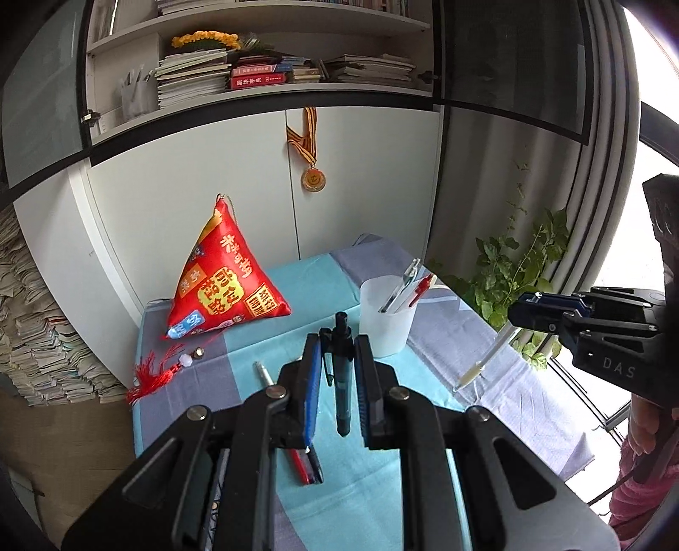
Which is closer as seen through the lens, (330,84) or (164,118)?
(164,118)

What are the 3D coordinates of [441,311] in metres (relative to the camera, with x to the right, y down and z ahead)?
(0.175, 0.060, 0.426)

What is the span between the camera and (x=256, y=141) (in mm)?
539

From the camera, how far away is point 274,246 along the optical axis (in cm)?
72.9

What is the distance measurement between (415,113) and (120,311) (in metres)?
1.040

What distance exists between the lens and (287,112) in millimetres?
529

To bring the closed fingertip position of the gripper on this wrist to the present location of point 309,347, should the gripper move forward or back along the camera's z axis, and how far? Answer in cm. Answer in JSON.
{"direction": "back", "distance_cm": 2.5}

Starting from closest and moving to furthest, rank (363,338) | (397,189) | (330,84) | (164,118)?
1. (363,338)
2. (164,118)
3. (330,84)
4. (397,189)

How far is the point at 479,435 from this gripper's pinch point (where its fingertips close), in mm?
85

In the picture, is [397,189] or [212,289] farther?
[397,189]

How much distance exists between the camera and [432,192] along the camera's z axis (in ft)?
2.928

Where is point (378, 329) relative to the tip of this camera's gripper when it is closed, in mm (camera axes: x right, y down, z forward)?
(48, 33, 192)

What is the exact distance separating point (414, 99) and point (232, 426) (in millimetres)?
894

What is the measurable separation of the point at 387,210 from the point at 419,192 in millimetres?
146

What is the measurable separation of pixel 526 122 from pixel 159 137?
90.9 centimetres

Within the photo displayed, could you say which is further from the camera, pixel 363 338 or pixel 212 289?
pixel 212 289

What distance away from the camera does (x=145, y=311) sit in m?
0.420

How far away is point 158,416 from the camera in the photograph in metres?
0.258

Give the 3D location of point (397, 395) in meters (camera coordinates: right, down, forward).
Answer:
(0.018, 0.038, 0.076)

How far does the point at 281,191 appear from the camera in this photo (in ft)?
2.114

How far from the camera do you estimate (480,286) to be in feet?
1.997

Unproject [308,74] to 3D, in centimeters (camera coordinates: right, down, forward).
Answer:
(-8.9, -55.3, 55.1)

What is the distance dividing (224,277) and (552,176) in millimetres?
839

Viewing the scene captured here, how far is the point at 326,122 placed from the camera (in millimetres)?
587

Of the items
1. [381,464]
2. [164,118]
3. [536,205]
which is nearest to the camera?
[381,464]

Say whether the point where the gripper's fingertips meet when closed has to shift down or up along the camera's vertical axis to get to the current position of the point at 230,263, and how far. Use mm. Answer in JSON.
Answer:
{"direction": "up", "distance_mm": 53}
